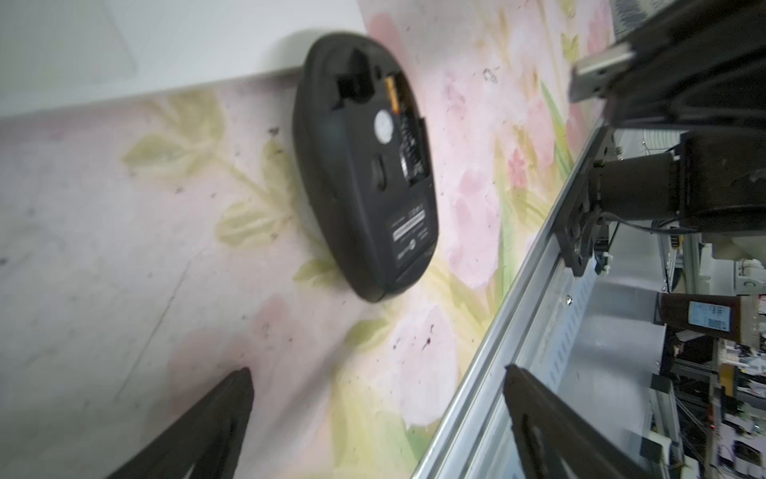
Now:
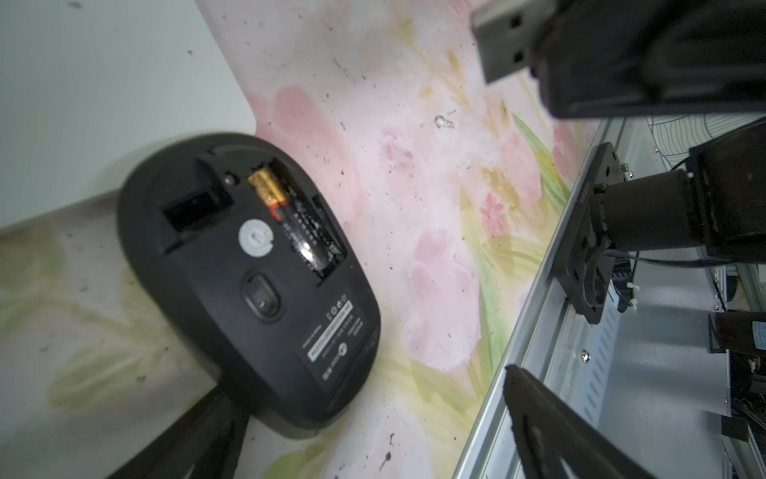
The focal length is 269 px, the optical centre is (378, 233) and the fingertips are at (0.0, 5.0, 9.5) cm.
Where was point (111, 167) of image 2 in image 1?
[274, 48]
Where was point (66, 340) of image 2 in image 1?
[226, 192]
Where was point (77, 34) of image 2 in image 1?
out of view
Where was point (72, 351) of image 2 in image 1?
[230, 202]
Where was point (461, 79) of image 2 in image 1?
[507, 39]
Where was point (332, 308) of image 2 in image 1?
[413, 209]
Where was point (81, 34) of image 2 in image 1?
out of view
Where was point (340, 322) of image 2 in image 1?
[415, 223]
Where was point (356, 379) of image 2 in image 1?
[415, 271]
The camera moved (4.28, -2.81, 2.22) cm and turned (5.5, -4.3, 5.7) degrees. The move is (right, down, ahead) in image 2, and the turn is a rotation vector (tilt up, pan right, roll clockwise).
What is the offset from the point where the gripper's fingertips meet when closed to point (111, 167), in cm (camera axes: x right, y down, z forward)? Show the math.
Match in image 1: (274, 48)
Lens distortion: small
Corrected for the turn = (274, 48) rotated by (-5.5, 4.3, -5.7) degrees = (287, 97)
Parallax in x = 287 - 111 = 176 px
Pixels from centre = 287 - 378 = -91 px
Depth = (focal length * move right - pixels from centre * move ahead) / parallax = (269 * 4.28 - (-91) * 2.22) / 176 = (1151.32 - (-202.02)) / 176 = 1353.34 / 176 = 7.7 cm
Right of the camera ≈ -7.6 cm
Down from the camera ≈ -1.7 cm
Offset = (right, down, depth) - fingertips = (-7.6, -1.7, 7.7) - (0.0, 5.0, 9.5) = (-7.6, -6.7, -1.8) cm
Would closing now pinch that exact spot? no
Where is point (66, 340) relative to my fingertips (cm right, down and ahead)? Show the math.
Match in image 1: (226, 192)
Lens distortion: small
Corrected for the turn = (226, 192) rotated by (-5.5, 4.3, -5.7) degrees = (251, 233)
Parallax in x = 251 - 66 = 185 px
Pixels from centre = 251 - 378 = -127 px
Depth = (focal length * move right - pixels from centre * move ahead) / parallax = (269 * 4.28 - (-127) * 2.22) / 185 = (1151.32 - (-281.94)) / 185 = 1433.26 / 185 = 7.7 cm
Right of the camera ≈ -9.0 cm
Down from the camera ≈ 2.9 cm
Offset = (right, down, depth) - fingertips = (-9.0, 2.9, 7.7) - (0.0, 5.0, 9.5) = (-9.0, -2.1, -1.8) cm
Would closing now pinch that exact spot? no
